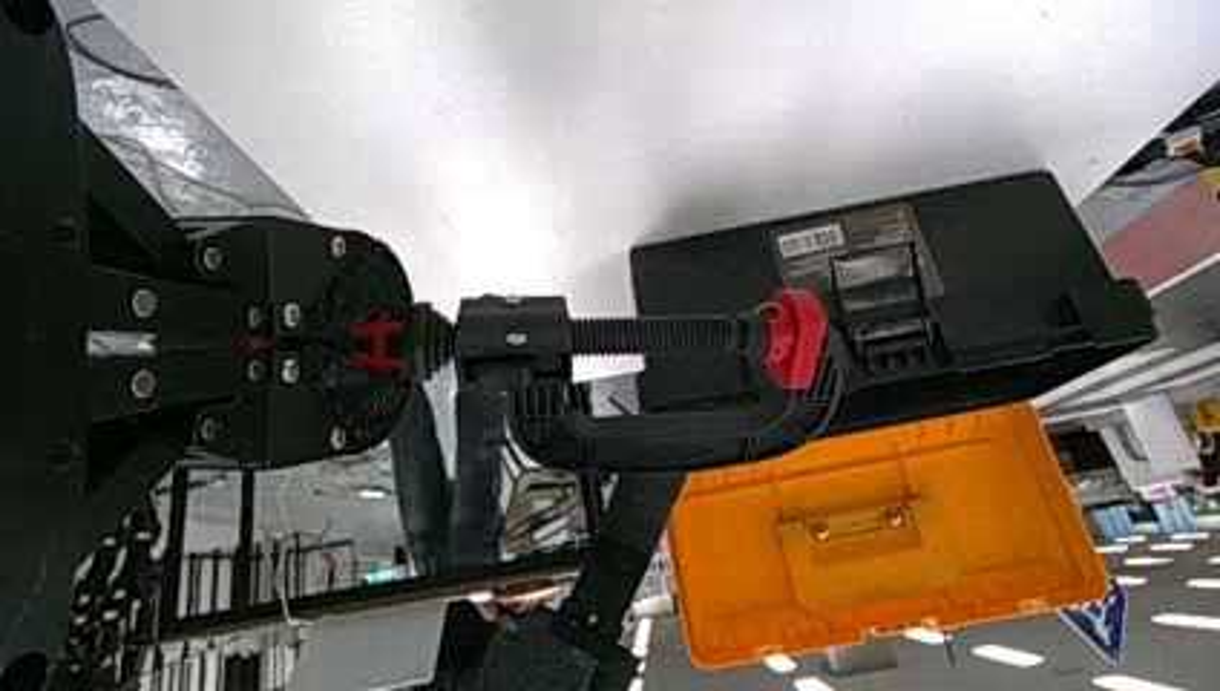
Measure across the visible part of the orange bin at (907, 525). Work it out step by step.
Physical size ≈ 35.7 cm
Edges: (677, 570), (1068, 501)
Apparent size = √((1068 - 677)² + (570 - 501)²) = 397 px
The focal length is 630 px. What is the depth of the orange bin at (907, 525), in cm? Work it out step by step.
Depth = focal length · physical size / apparent size = 630 · 35.7 / 397 = 56.7 cm
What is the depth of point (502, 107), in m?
0.328
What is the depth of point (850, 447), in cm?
60.4
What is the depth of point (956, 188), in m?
0.470
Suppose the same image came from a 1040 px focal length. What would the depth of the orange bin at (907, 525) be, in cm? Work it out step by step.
Depth = focal length · physical size / apparent size = 1040 · 35.7 / 397 = 93.5 cm
